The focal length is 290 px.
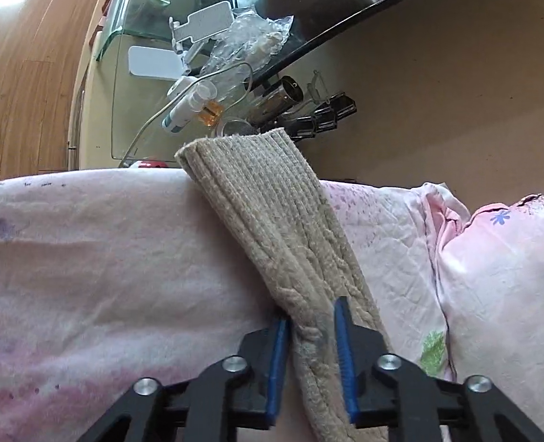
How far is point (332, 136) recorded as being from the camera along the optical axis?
1.775 ft

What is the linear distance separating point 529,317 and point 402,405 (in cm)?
24.3

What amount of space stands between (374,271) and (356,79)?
0.429 m

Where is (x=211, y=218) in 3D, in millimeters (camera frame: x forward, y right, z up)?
(104, -22, 1)

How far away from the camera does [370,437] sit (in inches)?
4.53

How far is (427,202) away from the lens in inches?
11.78

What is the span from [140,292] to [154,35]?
1.677 ft

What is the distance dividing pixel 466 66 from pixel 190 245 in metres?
0.492

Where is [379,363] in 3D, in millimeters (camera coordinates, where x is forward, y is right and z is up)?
(72, 29, -40)

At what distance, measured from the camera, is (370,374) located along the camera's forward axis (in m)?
0.072

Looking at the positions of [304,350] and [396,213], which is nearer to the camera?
[304,350]

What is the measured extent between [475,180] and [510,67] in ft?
0.668

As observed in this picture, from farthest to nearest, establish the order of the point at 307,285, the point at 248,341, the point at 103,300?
the point at 307,285, the point at 248,341, the point at 103,300

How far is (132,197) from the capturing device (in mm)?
83

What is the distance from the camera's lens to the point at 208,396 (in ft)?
0.211

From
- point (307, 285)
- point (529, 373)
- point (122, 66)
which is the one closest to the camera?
point (307, 285)

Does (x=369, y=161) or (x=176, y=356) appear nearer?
(x=176, y=356)

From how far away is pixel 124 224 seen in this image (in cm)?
7.9

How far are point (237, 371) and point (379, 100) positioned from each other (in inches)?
20.00

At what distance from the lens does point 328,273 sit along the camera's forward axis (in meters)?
0.133

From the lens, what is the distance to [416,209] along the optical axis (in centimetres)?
29.1

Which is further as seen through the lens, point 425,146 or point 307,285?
point 425,146

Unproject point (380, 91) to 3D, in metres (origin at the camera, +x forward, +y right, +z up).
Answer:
(0.463, 0.183, 0.231)
